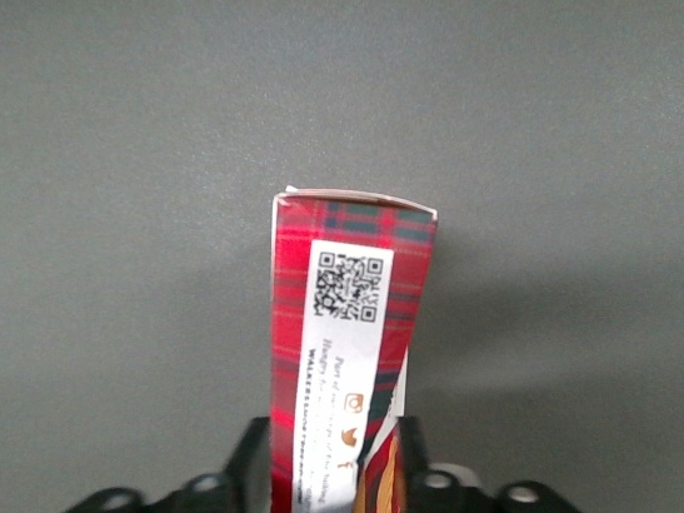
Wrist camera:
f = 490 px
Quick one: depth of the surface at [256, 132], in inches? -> Close to 8.6 inches.
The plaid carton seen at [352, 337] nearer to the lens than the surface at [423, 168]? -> yes
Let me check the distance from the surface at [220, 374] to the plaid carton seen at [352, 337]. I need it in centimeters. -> Just about 13.1 centimeters.
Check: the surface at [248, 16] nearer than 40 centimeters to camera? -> yes
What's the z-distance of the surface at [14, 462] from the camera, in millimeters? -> Depth: 236 millimeters.
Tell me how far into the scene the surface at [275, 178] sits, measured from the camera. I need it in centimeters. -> Somewhere near 21.9 centimeters.
